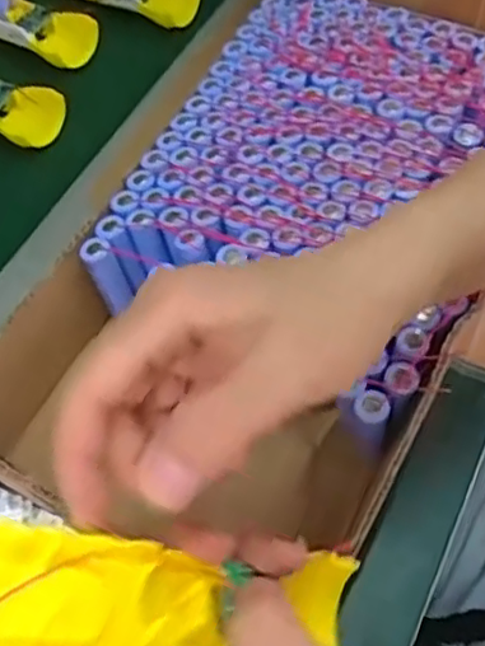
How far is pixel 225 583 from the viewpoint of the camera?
0.257m

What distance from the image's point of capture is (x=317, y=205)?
44.2 cm

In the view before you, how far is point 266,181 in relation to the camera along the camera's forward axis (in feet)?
1.477

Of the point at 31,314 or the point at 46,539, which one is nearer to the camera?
the point at 46,539

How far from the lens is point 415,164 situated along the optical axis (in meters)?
0.452

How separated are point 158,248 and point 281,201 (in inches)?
3.17

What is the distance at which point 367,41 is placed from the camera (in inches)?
19.95

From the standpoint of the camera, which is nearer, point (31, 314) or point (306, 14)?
point (31, 314)

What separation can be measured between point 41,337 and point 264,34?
260 millimetres

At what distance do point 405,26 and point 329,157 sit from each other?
0.133 m

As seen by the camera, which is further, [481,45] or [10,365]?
[481,45]

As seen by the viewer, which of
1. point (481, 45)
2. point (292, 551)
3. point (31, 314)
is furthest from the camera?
point (481, 45)

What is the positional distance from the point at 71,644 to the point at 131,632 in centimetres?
1.9

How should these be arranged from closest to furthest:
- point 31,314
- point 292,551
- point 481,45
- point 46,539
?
point 46,539 < point 292,551 < point 31,314 < point 481,45

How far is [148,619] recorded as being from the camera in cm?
24.0

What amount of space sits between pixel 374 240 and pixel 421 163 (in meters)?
0.200

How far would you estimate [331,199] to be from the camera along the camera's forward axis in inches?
17.47

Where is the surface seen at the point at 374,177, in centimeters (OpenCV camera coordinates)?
(8.2, -9.0, 44.9)

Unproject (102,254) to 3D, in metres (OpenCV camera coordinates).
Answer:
(-0.082, -0.040, 0.430)

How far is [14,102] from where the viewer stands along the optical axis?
1.878 feet

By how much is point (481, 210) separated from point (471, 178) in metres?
0.014

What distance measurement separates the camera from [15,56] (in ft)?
2.097

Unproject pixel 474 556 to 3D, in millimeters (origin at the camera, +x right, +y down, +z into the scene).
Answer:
(178, 180, 554)
